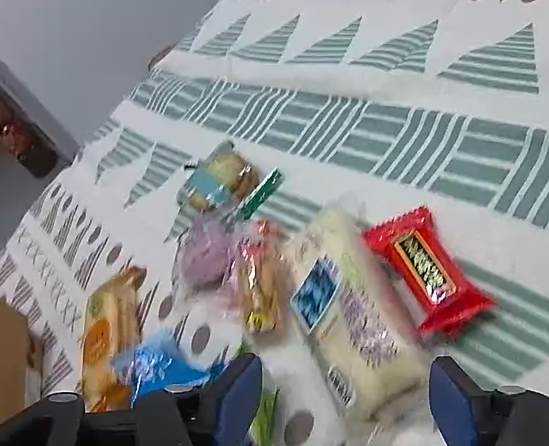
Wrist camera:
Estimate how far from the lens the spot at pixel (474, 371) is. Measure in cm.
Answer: approx. 19.7 cm
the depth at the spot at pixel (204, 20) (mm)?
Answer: approx. 622 mm
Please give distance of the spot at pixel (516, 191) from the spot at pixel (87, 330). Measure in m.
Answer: approx. 0.276 m
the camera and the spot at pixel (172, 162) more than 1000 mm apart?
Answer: nope
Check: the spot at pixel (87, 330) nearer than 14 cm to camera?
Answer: nope
